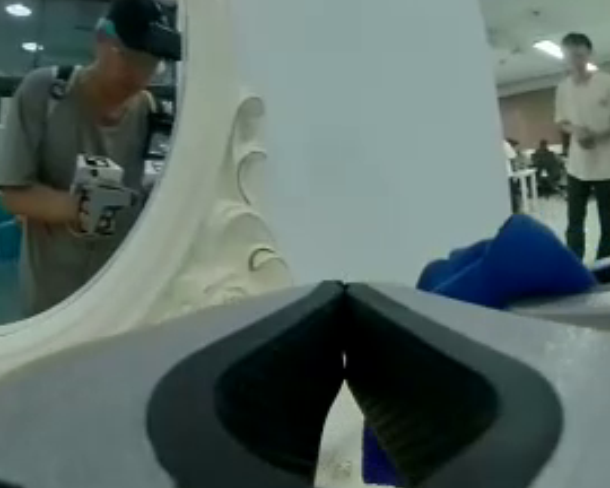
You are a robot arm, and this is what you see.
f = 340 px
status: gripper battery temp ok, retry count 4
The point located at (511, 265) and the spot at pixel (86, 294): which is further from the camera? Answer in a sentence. Given the point located at (511, 265) and the spot at pixel (86, 294), the farther one from the lens is the spot at pixel (86, 294).
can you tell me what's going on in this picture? a gripper's dark fingertips are in front of an ornate cream mirror reflecting a person in a cap, with a blue object and another person standing in the room on the right.
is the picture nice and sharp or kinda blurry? kinda blurry
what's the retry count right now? 4
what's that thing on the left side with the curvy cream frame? a mirror
